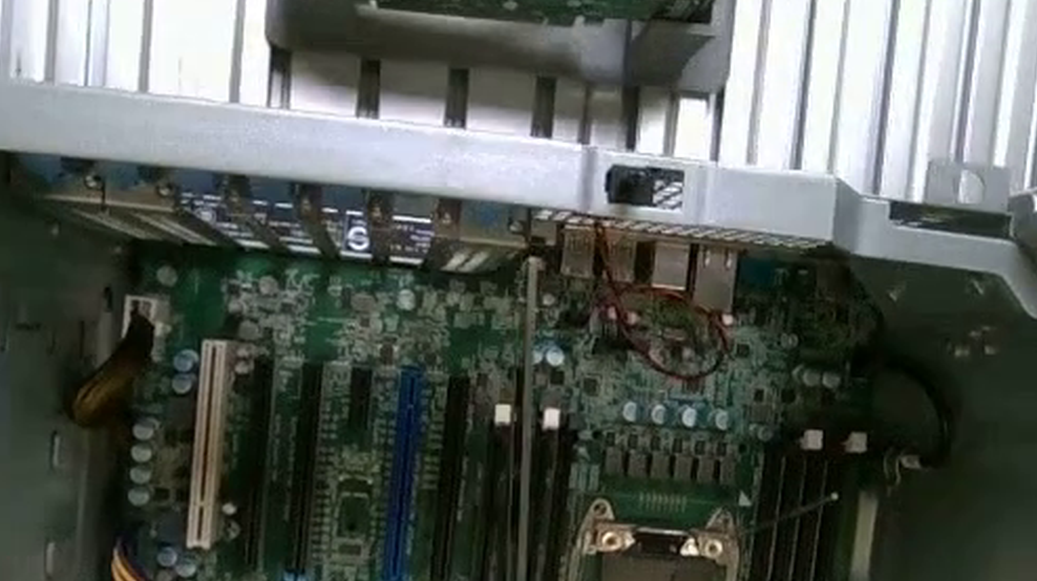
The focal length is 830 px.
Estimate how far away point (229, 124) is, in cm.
19.6
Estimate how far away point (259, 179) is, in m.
0.201
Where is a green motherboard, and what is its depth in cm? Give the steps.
Position in the image: (366, 407)
Opposite edges: (126, 502), (753, 512)
Size in the image = √((753 - 126)² + (512 - 502)²) = 627 px
Actual size ≈ 27.2 cm
Depth = focal length × actual size / size in the image = 830 × 27.2 / 627 = 36.0 cm
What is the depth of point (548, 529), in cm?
36.0
